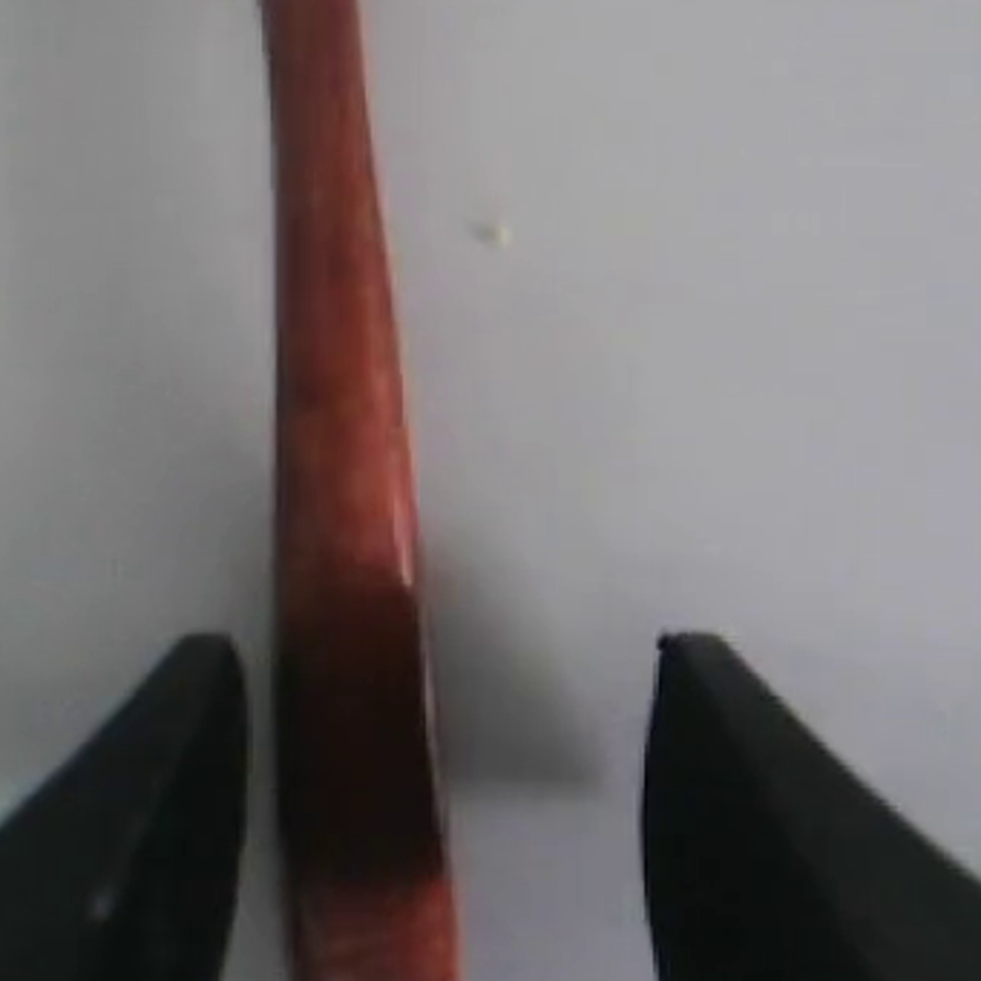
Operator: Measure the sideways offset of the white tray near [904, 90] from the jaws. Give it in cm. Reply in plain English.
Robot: The side offset from the fingertips to the white tray near [904, 90] works out to 4 centimeters to the right.
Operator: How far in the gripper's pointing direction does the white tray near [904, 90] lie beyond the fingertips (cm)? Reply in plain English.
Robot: Moving straight along its axis, the tool tip reaches the level of the white tray near [904, 90] after 3 centimeters.
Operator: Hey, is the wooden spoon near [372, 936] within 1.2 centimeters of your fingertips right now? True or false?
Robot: false
